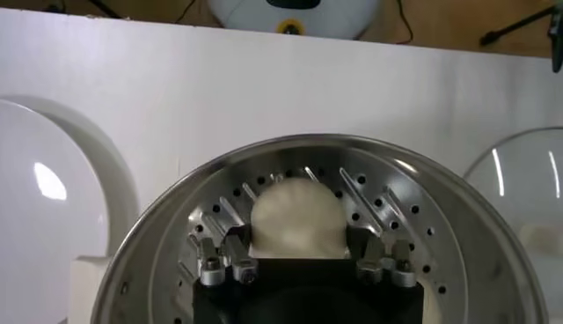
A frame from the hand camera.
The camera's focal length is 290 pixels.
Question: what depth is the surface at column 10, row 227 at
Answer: 391 millimetres

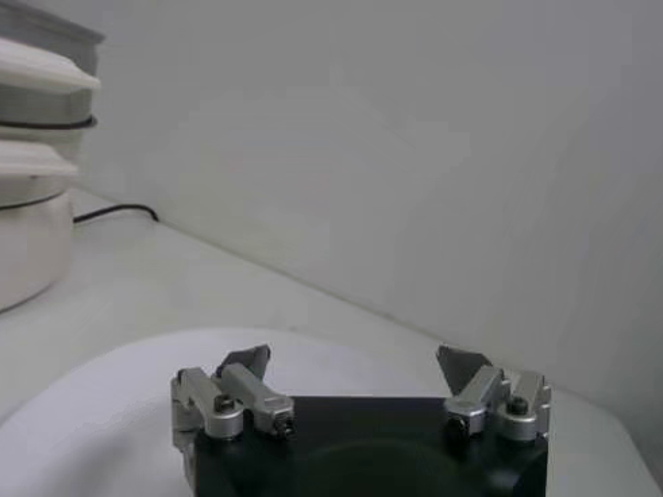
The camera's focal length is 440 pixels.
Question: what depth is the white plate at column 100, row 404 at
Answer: 262 millimetres

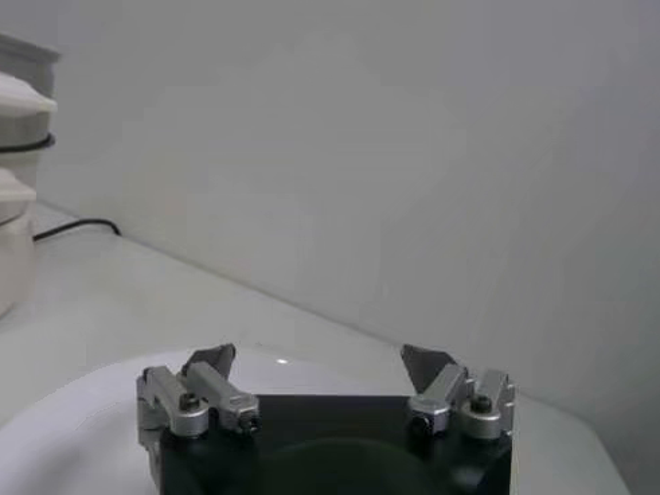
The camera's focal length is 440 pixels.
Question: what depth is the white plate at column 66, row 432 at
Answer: 245 millimetres

